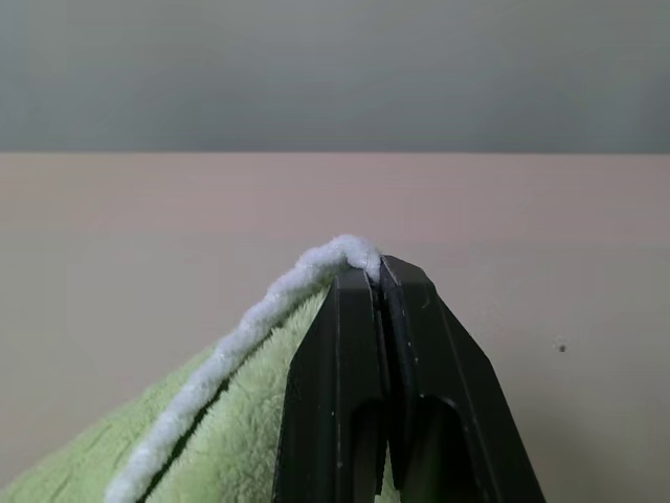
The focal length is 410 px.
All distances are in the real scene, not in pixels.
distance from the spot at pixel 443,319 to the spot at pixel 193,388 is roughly 0.06 m
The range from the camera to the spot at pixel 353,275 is 0.08 m.
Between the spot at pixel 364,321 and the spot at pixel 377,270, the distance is 0.02 m.
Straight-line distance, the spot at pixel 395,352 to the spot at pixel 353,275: 0.02 m.
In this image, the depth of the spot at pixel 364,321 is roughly 0.07 m.
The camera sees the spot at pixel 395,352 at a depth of 0.07 m.
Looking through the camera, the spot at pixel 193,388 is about 0.09 m away.
